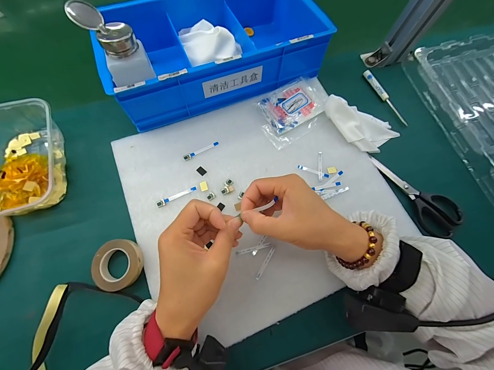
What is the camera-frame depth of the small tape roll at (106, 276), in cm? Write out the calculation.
Opposite edges: (117, 239), (117, 291)
Physical size parallel to the image plane ≈ 7.0 cm
Size in pixels = 291 - 239 = 52 px
Focal length ≈ 210 px
Distance from the camera = focal length · physical size / size in pixels = 210 · 7.0 / 52 = 28.3 cm
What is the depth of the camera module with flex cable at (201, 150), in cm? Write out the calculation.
Opposite edges: (183, 159), (218, 142)
Physical size parallel to the image plane ≈ 6.2 cm
Size in pixels = √((218 - 183)² + (159 - 142)²) = 39 px
Distance from the camera = focal length · physical size / size in pixels = 210 · 6.2 / 39 = 33.4 cm
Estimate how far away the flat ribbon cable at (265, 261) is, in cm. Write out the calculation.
Opposite edges: (274, 247), (256, 279)
Physical size parallel to the image plane ≈ 5.1 cm
Size in pixels = √((274 - 256)² + (279 - 247)²) = 37 px
Distance from the camera = focal length · physical size / size in pixels = 210 · 5.1 / 37 = 28.9 cm
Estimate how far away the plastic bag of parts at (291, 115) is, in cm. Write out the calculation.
Opposite edges: (263, 130), (325, 91)
Physical size parallel to the image plane ≈ 12.9 cm
Size in pixels = √((325 - 263)² + (130 - 91)²) = 73 px
Distance from the camera = focal length · physical size / size in pixels = 210 · 12.9 / 73 = 37.1 cm
